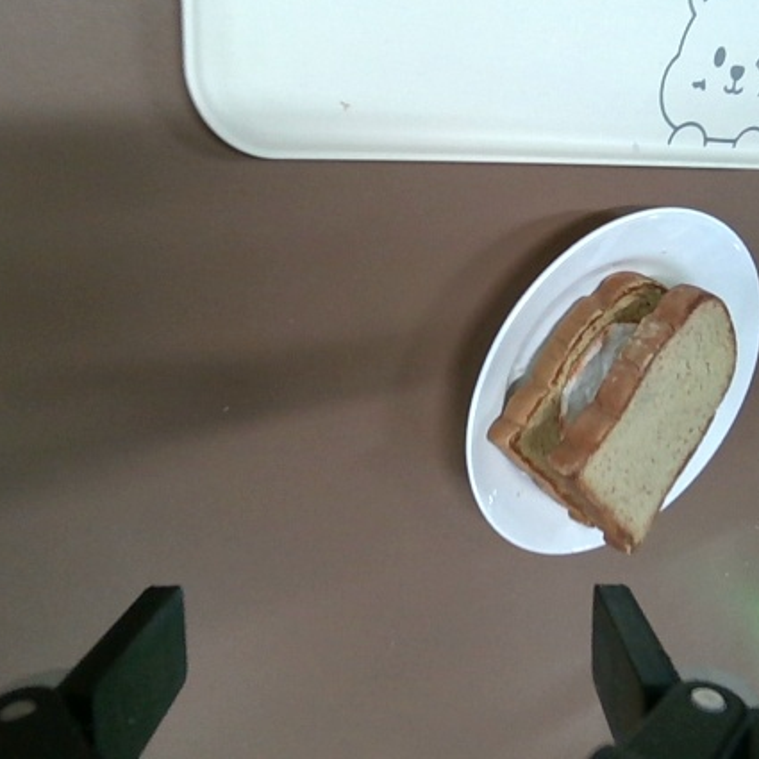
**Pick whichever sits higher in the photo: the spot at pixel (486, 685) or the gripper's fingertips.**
The gripper's fingertips are higher in the photo.

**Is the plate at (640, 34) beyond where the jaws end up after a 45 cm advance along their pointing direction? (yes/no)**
no

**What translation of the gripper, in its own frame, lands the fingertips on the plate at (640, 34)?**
It's 115 mm right, 200 mm up and 205 mm forward.

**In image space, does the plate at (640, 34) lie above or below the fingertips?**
In the photo, the plate at (640, 34) is above the fingertips.

